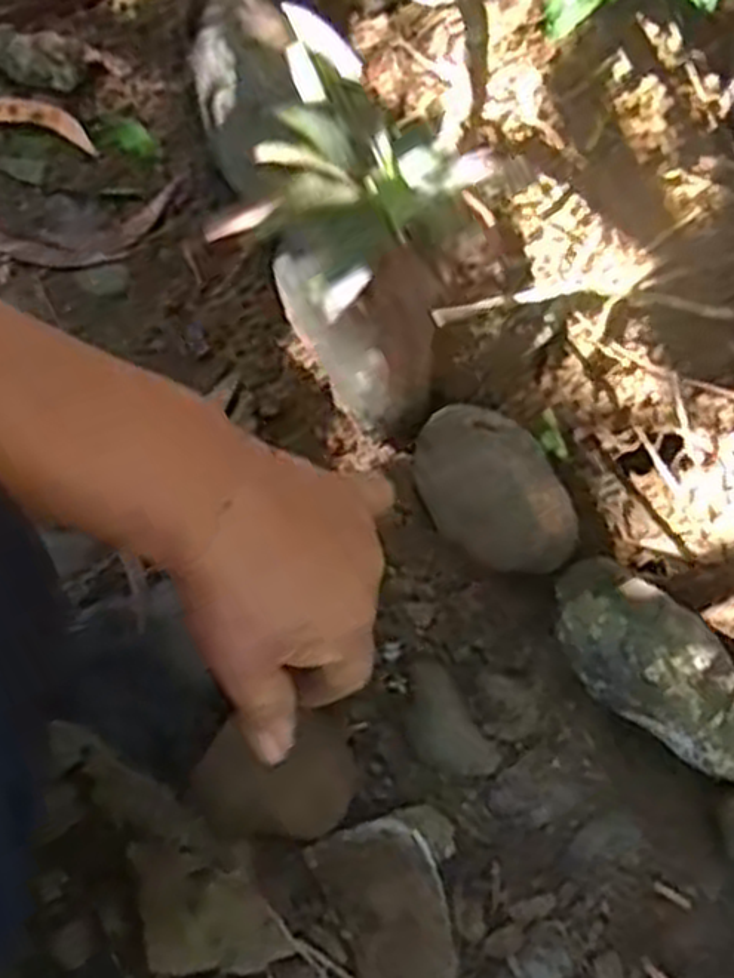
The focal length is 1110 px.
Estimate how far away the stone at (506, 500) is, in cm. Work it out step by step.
Endpoints: (495, 411), (495, 571)
Real size ≈ 8.3 cm
Size in the image = 571 - 411 = 160 px
Depth = focal length · real size / size in the image = 1110 · 8.3 / 160 = 57.6 cm
